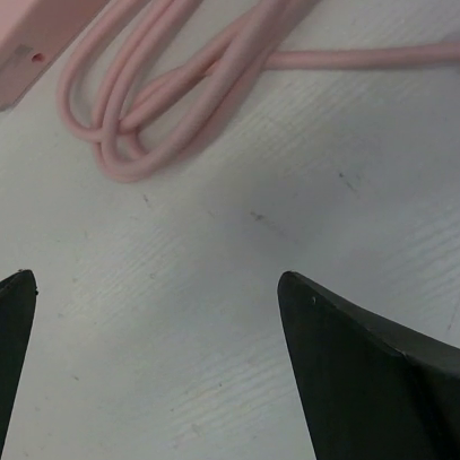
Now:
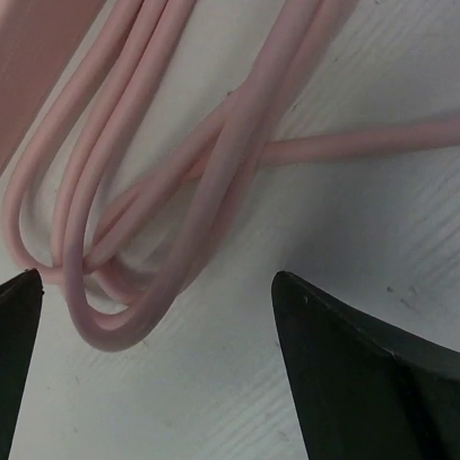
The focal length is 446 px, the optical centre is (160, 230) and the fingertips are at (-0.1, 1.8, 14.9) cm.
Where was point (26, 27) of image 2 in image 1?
out of view
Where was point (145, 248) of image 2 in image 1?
[164, 124]
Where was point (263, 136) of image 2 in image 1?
[268, 47]
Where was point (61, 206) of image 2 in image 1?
[107, 83]
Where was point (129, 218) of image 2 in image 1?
[155, 99]
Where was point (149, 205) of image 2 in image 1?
[176, 87]
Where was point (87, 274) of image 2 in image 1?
[118, 135]
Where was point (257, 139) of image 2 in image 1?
[260, 50]
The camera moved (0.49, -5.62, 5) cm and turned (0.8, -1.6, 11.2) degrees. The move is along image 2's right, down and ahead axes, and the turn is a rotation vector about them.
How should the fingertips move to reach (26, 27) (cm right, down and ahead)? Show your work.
In image 1: out of view, so can't triangulate
Estimated depth: about 13.9 cm
Right of the camera = (x - centre x) * depth / focal length = (26 - 160) * 13.9 / 446 = -4.2 cm
Down from the camera = (y - centre y) * depth / focal length = (27 - 230) * 13.9 / 446 = -6.3 cm
From the fingertips = (right, down, depth) - fingertips = (-4.2, -6.3, 13.9) - (-0.1, 1.8, 14.9) = (-4.1, -8.1, -1.0) cm
Is that point where the fingertips would close? no
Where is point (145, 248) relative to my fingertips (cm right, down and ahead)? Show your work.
In image 1: (164, 124)
Lens distortion: small
Corrected for the turn = (164, 124) rotated by (-0.8, 1.6, -11.2) degrees = (156, 131)
Parallax in y = 131 - 248 = -117 px
Pixels from centre = 131 - 230 = -99 px
Depth = (focal length * move down - pixels from centre * move ahead) / parallax = (446 * (-5.62) - (-99) * 5) / (-117) = (-2506.52 - (-495)) / (-117) = -2011.52 / (-117) = 17.2 cm
Right of the camera = (x - centre x) * depth / focal length = (145 - 160) * 17.2 / 446 = -0.6 cm
Down from the camera = (y - centre y) * depth / focal length = (248 - 230) * 17.2 / 446 = 0.7 cm
From the fingertips = (right, down, depth) - fingertips = (-0.6, 0.7, 17.2) - (-0.1, 1.8, 14.9) = (-0.5, -1.1, 2.3) cm
Is that point where the fingertips would close? no
